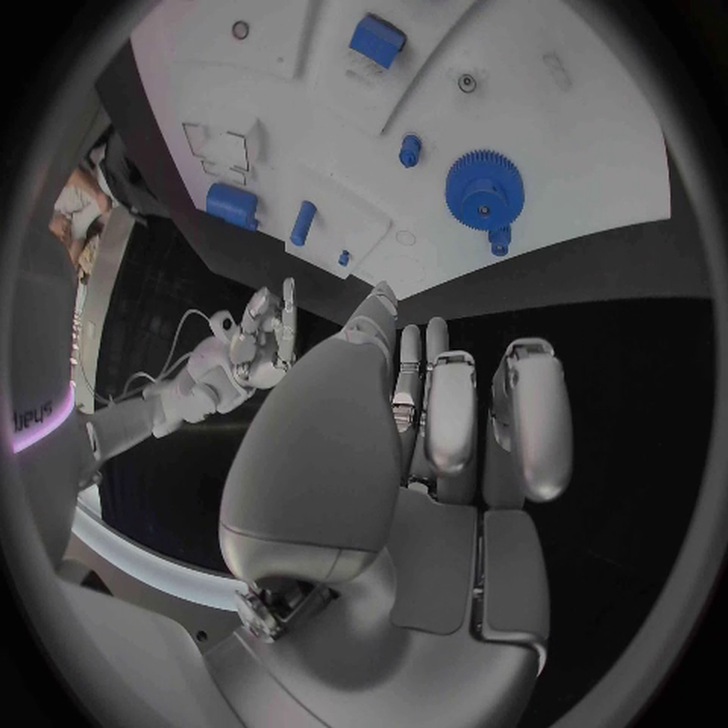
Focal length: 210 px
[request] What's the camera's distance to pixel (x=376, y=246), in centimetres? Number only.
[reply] 23.1
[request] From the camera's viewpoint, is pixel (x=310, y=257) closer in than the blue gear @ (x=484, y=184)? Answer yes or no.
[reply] no
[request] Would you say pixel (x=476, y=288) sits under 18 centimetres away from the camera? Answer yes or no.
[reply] no
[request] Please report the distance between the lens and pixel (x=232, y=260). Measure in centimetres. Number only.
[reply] 34.6
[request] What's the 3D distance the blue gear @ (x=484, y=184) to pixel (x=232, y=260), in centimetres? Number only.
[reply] 43.5
